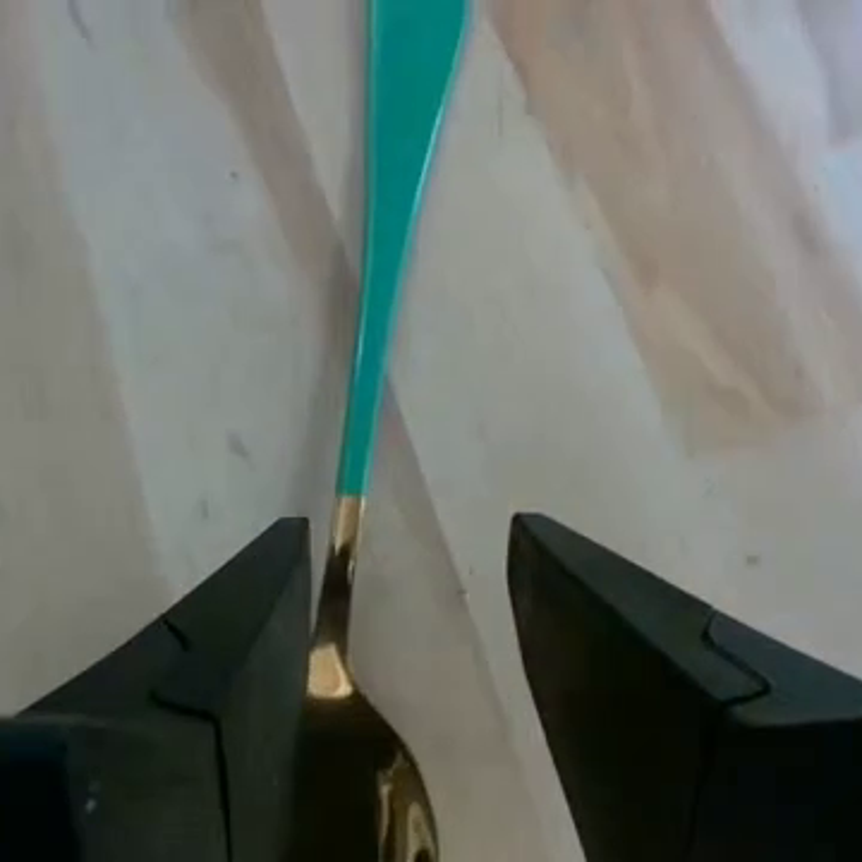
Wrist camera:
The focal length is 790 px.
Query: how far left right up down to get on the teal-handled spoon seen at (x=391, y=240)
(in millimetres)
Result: left by 3 mm, up by 38 mm
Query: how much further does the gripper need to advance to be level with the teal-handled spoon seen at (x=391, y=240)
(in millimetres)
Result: about 49 mm
